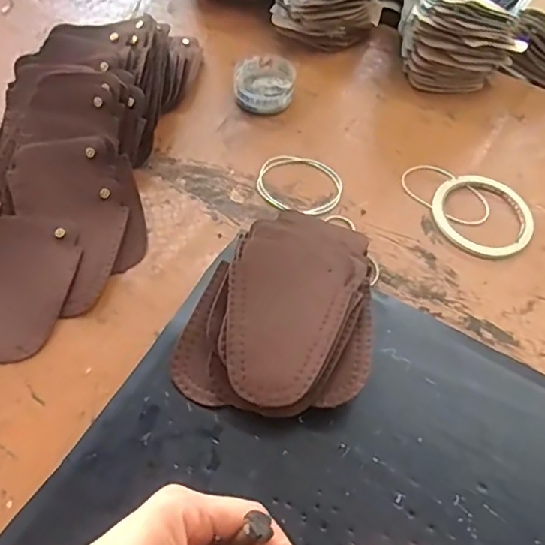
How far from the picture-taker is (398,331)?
0.432 meters

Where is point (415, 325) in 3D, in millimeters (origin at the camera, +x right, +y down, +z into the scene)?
(112, 41, 435)

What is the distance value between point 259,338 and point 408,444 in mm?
127

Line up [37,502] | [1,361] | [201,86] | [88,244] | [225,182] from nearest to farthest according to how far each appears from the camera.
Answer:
[37,502] → [1,361] → [88,244] → [225,182] → [201,86]

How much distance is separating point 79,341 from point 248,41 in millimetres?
410

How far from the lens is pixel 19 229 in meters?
0.473

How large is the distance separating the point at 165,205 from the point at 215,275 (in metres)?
0.118

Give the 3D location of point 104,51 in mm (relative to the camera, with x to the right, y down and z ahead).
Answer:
(-162, -213, 535)

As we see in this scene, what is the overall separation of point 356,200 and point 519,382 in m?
0.217

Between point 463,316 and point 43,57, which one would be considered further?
point 43,57

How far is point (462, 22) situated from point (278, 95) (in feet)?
0.662

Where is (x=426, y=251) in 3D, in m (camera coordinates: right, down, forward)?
(0.140, -0.019, 0.505)

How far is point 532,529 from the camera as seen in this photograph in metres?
0.361

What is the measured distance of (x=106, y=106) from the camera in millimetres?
508

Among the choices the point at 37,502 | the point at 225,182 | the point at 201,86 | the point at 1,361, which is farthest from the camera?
the point at 201,86

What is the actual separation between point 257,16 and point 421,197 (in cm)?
30.2

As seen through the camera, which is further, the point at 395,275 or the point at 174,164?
the point at 174,164

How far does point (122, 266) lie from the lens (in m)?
0.466

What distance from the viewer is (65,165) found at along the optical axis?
19.37 inches

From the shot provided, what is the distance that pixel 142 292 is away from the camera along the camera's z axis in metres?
0.460

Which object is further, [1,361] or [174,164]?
[174,164]

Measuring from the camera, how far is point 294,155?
55.6 centimetres

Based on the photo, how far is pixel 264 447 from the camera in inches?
14.92
